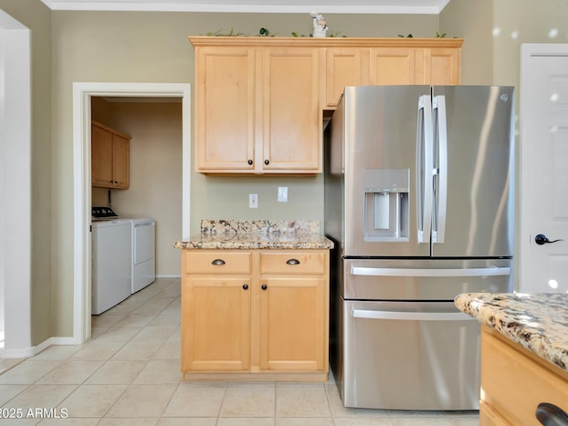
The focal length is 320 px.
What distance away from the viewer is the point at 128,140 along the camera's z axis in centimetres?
489

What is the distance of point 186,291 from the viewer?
2.00 meters

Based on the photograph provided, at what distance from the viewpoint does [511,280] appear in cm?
176

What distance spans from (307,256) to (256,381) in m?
0.90

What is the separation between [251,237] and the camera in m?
2.29

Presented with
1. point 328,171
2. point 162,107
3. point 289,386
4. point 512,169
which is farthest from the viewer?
point 162,107

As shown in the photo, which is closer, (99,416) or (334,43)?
(99,416)

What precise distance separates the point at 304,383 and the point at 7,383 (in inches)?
76.4

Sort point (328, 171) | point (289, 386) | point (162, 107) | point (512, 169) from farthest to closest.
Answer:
1. point (162, 107)
2. point (328, 171)
3. point (289, 386)
4. point (512, 169)

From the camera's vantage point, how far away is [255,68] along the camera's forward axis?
2236 millimetres

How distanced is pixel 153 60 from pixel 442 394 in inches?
121

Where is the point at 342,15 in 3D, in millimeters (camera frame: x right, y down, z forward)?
(481, -1616, 2604)

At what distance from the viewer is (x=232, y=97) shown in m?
2.25

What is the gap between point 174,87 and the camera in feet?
8.49

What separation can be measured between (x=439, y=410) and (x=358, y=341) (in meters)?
0.63

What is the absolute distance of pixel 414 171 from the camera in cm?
174

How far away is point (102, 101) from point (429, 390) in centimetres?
516

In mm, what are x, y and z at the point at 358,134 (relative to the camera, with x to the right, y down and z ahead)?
(413, -435, 1768)

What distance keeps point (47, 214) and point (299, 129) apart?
2140 millimetres

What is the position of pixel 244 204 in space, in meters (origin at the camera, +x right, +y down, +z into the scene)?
(-0.32, -0.07, 2.61)

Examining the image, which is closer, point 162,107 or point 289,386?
point 289,386

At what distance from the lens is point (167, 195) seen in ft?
16.4

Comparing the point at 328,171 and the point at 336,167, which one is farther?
the point at 328,171
